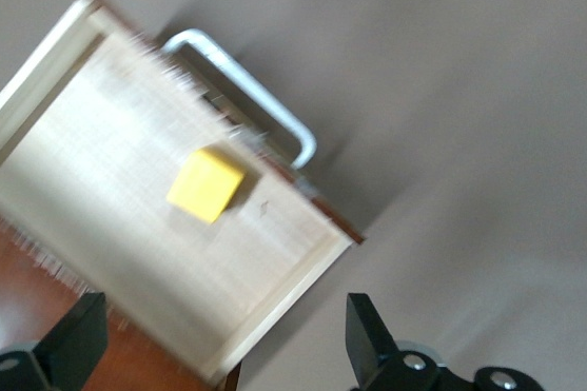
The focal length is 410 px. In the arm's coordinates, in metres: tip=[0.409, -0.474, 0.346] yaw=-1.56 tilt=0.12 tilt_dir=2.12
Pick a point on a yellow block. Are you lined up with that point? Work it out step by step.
Yellow block: at (209, 180)
Going straight down, the gripper lands at: (268, 175)
Gap right in the picture ≈ -0.053 m
Gap up in the picture ≈ 0.001 m
Picture right, in the arm's axes = (cos(yaw), sin(yaw)) = (cos(-1.56), sin(-1.56)) = (0.011, -1.000)
Picture up, in the arm's axes = (-sin(yaw), cos(yaw)) = (1.000, 0.011)
Move = gap right × picture right + gap up × picture up = -0.053 × (0.011, -1.000) + 0.001 × (1.000, 0.011) = (0.000, 0.053) m
Target = tip + move = (0.409, -0.474) + (0.000, 0.053) = (0.409, -0.421) m
Distance to move = √(0.000² + 0.053²) = 0.053 m
Lined up (within 0.02 m)? 0.053 ≥ 0.02, so no
